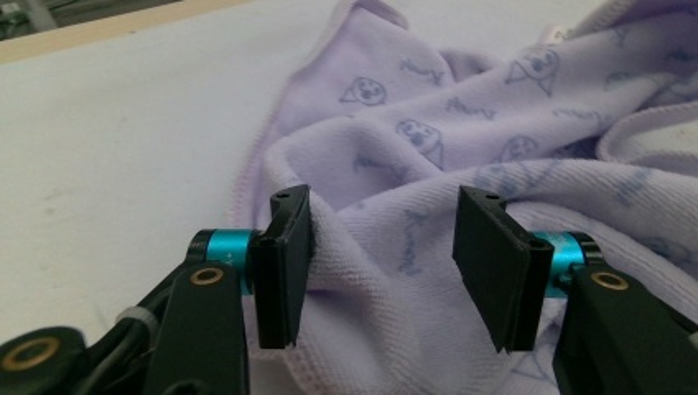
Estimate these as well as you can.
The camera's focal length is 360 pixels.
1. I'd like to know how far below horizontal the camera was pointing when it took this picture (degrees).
52
